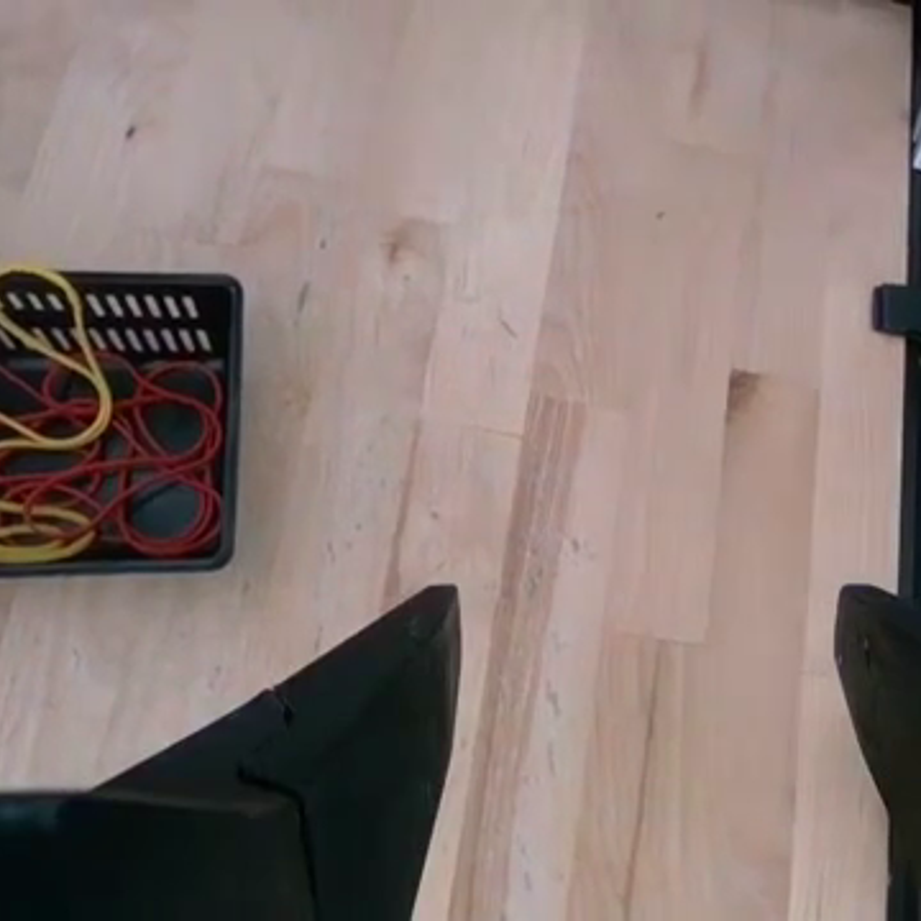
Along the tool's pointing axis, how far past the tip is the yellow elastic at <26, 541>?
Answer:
~19.7 centimetres
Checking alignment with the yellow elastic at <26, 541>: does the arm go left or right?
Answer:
Left
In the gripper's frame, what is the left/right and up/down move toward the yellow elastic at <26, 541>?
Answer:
22.5 centimetres to the left, 8.2 centimetres down
